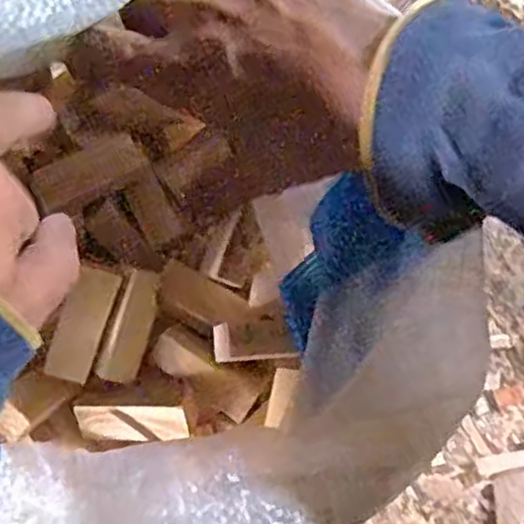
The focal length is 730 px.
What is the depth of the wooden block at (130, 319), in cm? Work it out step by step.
Edges: (150, 272), (112, 382)
Actual size ~ 5.3 cm
Apparent size = sqrt((150 - 112)**2 + (382 - 272)**2) = 116 px
Distance = focal length * actual size / apparent size = 730 * 5.3 / 116 = 33.4 cm
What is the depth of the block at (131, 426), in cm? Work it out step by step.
Edges: (77, 423), (187, 424)
Actual size ~ 5.0 cm
Apparent size = sqrt((187 - 77)**2 + (424 - 423)**2) = 110 px
Distance = focal length * actual size / apparent size = 730 * 5.0 / 110 = 33.2 cm
